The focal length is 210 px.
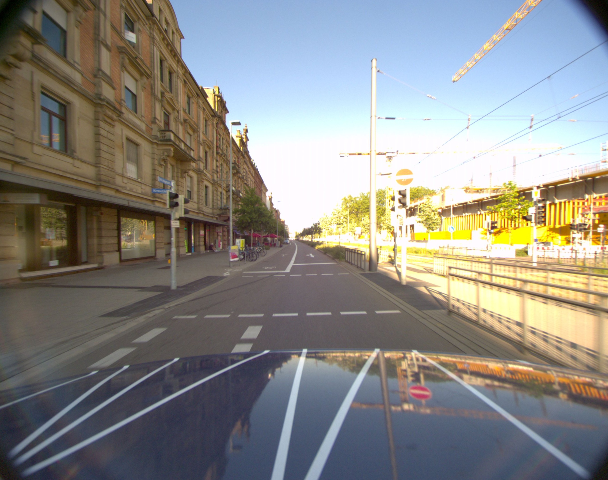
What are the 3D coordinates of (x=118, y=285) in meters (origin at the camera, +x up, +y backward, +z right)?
(-1.57, -7.82, -6.84)

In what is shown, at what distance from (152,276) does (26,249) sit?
588 cm

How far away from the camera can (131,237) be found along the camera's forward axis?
42.0 ft

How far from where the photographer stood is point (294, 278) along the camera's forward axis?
31.1ft

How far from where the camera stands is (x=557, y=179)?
73.4ft

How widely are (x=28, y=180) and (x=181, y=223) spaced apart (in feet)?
39.3

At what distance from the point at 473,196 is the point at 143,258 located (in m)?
45.0

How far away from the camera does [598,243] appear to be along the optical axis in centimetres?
1785

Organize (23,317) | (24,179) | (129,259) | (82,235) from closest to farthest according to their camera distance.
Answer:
1. (23,317)
2. (24,179)
3. (82,235)
4. (129,259)

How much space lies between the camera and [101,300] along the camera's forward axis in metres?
6.01

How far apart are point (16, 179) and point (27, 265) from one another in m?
4.05

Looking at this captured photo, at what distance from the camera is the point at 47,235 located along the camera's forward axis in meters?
8.68

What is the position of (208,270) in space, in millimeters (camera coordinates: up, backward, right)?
(-1544, -11733, -5334)

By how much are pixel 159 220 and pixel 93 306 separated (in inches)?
440

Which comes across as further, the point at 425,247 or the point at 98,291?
the point at 425,247

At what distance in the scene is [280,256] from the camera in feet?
73.6

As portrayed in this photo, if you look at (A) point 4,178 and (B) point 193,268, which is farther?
(B) point 193,268

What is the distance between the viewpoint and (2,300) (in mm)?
5776

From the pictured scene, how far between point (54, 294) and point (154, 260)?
8.60 m

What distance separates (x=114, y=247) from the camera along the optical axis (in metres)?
11.3

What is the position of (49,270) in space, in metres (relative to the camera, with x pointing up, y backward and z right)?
(-1.16, -8.72, -10.45)

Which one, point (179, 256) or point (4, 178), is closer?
point (4, 178)

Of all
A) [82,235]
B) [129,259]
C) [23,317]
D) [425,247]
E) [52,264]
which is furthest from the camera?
[425,247]
